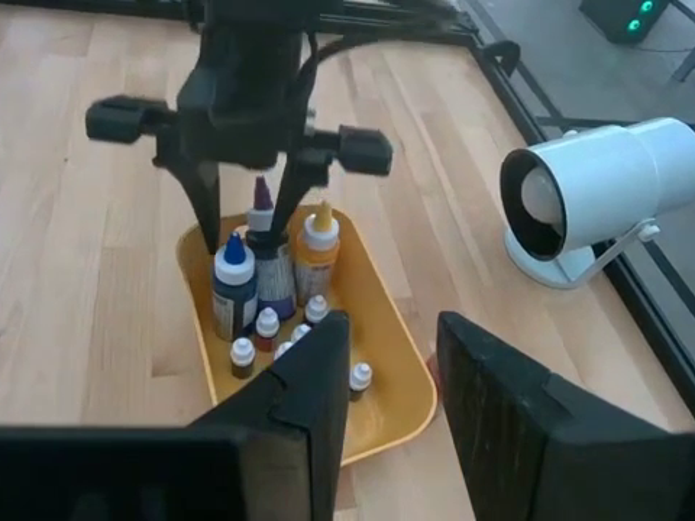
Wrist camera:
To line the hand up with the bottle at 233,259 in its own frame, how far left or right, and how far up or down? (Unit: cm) 9.5 cm to the left / 6.1 cm down.
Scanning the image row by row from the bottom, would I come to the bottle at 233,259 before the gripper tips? No.
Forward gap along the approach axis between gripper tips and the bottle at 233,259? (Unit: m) 0.214 m.
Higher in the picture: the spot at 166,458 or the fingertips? The fingertips.
